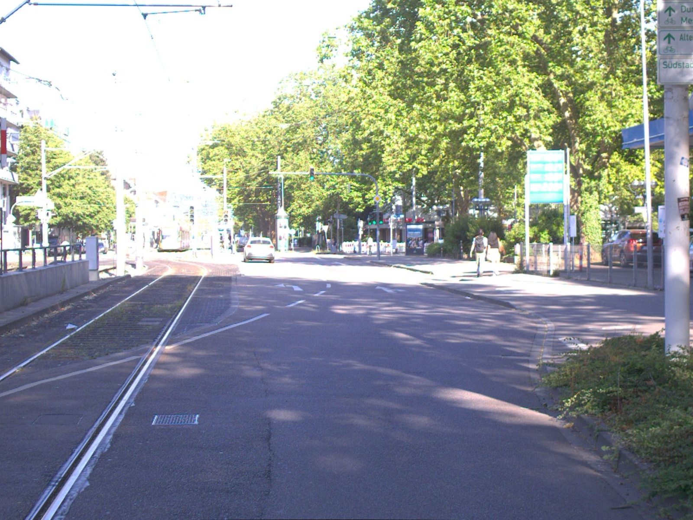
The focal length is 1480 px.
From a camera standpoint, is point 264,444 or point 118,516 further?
point 264,444

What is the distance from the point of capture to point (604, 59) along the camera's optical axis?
2589 inches

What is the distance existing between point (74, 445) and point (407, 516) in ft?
12.2

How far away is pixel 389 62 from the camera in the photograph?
6990cm

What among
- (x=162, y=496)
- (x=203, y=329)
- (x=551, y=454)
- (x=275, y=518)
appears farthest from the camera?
(x=203, y=329)

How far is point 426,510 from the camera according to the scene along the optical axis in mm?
8548

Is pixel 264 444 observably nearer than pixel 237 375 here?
Yes

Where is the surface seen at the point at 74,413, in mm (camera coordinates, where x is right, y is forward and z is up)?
(-2370, 12883, -1328)

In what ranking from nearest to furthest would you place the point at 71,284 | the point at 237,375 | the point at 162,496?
the point at 162,496 < the point at 237,375 < the point at 71,284

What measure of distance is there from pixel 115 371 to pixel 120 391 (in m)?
2.26

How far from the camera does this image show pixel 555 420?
42.1ft

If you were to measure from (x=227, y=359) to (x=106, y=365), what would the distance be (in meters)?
1.78

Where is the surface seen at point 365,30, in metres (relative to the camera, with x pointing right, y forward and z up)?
(0.91, 69.43, 10.66)

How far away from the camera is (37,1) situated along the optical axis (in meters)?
24.4

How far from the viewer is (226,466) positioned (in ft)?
33.0

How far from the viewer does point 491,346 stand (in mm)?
21466

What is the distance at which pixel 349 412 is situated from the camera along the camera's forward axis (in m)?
13.2

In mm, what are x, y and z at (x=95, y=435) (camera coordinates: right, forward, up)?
(-1963, 11565, -1362)

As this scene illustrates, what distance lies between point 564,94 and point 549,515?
226 ft

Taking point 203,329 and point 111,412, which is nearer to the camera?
point 111,412

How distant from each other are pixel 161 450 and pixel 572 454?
3.00 m

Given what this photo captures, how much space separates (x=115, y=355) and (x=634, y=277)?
2282 centimetres

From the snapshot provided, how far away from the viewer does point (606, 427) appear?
1155 centimetres
